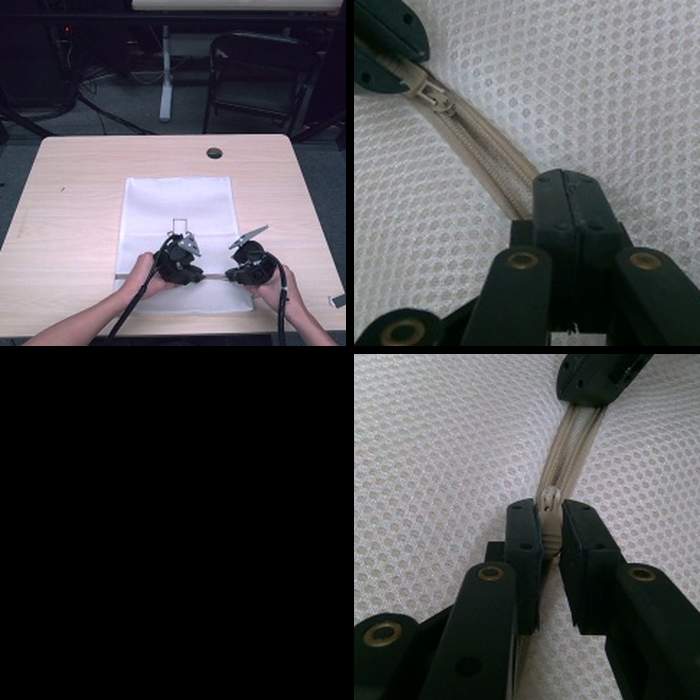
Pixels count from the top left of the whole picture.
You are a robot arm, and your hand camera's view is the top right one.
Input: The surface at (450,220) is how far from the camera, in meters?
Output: 0.119 m.
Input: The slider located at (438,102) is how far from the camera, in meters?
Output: 0.125 m.
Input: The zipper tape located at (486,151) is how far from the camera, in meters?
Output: 0.121 m.
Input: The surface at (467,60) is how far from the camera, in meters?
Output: 0.127 m.
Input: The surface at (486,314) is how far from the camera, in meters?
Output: 0.052 m.
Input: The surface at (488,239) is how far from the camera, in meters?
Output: 0.105 m.
